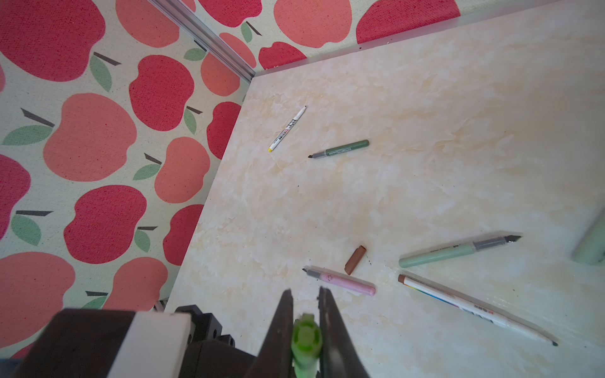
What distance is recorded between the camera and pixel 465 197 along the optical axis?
0.255 metres

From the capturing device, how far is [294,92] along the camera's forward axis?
0.524 metres

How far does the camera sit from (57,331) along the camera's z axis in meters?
0.072

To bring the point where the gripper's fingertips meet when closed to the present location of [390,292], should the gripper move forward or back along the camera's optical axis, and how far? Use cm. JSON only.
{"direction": "forward", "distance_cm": 17.9}

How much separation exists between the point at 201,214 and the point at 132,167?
20.2 cm

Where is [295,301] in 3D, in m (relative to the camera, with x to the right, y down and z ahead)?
(-0.017, 0.191, 0.351)

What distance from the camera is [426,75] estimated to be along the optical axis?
33.1 cm

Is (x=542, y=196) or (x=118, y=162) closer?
(x=542, y=196)

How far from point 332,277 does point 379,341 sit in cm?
9.0

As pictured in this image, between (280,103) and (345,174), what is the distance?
0.285m

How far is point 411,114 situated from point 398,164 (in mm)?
79

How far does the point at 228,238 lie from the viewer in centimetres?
51.0

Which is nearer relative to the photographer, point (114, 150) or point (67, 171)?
point (67, 171)

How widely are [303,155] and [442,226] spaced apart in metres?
0.268

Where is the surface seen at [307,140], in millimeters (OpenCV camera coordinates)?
(4, -77, 446)

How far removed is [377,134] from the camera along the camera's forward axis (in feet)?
1.153

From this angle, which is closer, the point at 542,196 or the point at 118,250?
the point at 542,196

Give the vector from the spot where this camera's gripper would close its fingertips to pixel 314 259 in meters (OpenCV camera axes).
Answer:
(0.015, 0.075, 0.259)

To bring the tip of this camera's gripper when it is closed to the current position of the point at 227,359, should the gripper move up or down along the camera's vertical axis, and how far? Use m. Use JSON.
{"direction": "down", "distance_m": 0.058}

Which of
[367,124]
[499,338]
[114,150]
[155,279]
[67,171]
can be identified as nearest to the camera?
[499,338]

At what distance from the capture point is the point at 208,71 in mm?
645

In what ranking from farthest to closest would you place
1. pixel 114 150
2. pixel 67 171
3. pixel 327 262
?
pixel 114 150
pixel 67 171
pixel 327 262

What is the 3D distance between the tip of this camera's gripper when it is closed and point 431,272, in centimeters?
22.7

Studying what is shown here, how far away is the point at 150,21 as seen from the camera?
529mm

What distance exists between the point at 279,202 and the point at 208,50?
20.23 inches

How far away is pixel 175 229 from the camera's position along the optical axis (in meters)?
0.634

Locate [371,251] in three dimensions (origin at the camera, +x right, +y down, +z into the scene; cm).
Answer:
(9.3, 9.7, 30.2)
